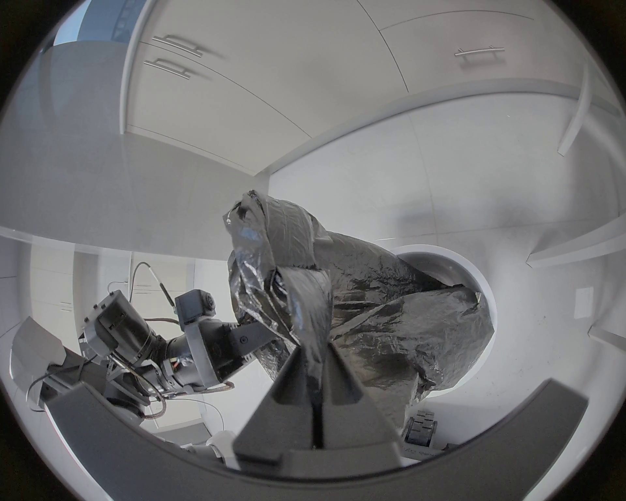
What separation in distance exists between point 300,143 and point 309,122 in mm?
111

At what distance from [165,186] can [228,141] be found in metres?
0.309

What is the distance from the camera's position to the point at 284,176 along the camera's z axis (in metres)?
0.837

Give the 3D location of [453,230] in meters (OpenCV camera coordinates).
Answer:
(0.365, -0.053, 0.353)

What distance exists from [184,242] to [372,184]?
28.99 inches

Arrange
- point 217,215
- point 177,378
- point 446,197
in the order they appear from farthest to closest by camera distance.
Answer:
point 217,215 → point 446,197 → point 177,378

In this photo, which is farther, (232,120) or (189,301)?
(232,120)

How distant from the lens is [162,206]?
1.661ft

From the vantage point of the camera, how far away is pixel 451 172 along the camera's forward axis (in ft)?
1.175

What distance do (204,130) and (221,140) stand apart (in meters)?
0.082

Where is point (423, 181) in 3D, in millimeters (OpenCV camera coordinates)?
(321, -200, 411)

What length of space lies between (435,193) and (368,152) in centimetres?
27.5

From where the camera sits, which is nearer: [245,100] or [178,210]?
[245,100]

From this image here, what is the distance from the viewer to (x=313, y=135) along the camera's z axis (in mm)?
556

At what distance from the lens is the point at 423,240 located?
40.5 centimetres

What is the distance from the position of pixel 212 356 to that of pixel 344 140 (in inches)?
29.90

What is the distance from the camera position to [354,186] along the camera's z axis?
0.560 m

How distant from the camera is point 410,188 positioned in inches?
17.15

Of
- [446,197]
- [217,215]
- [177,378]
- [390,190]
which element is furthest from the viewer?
[217,215]

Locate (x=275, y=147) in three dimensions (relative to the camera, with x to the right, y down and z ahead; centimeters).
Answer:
(-15.1, -42.9, 62.7)

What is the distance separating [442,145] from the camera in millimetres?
370

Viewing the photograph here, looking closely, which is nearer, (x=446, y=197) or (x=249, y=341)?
(x=249, y=341)

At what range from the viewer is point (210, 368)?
0.095 m
